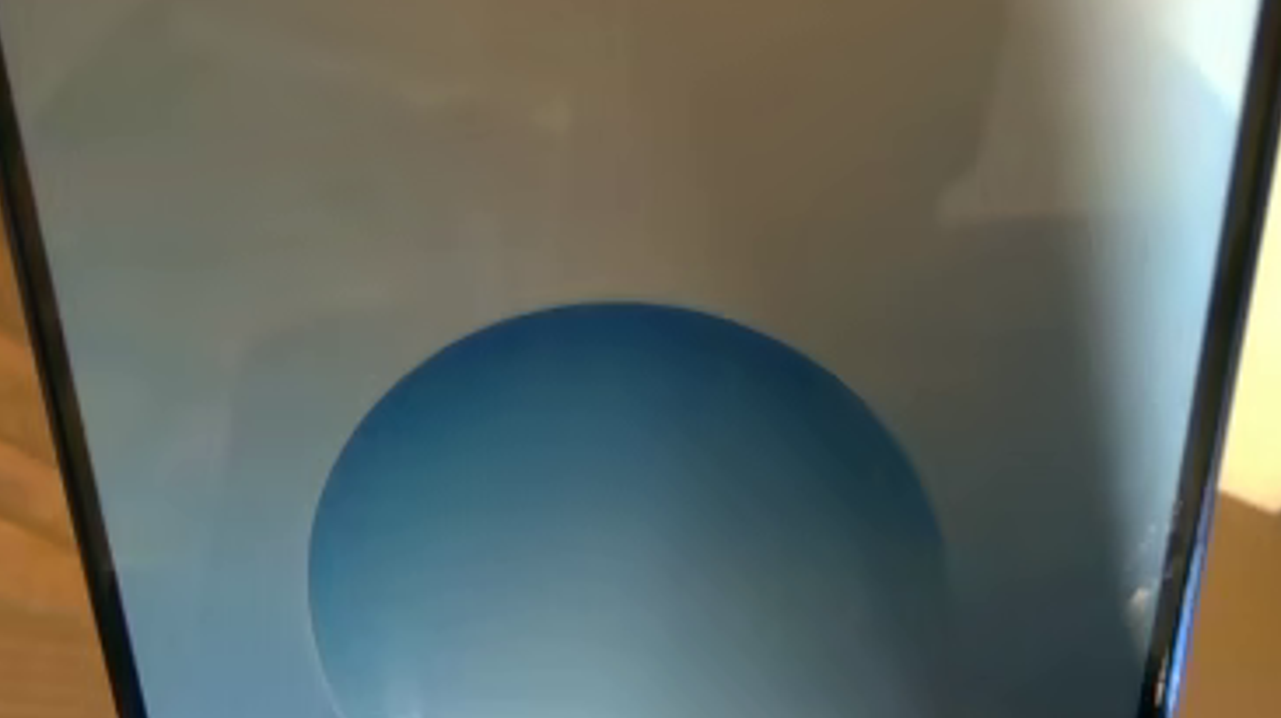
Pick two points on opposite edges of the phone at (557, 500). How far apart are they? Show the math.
Physical size ~ 7.7 cm
Opposite edges: (71, 500), (1209, 500)
Apparent size = 1209 - 71 = 1138 px
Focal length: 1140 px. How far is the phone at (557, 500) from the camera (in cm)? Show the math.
Distance from the camera = focal length * physical size / apparent size = 1140 * 7.7 / 1138 = 7.7 cm
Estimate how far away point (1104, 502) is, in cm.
7.5
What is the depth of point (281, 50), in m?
0.068
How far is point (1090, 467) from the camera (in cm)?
7.5
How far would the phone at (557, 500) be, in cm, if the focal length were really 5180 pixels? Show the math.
Distance from the camera = focal length * physical size / apparent size = 5180 * 7.7 / 1138 = 35.0 cm
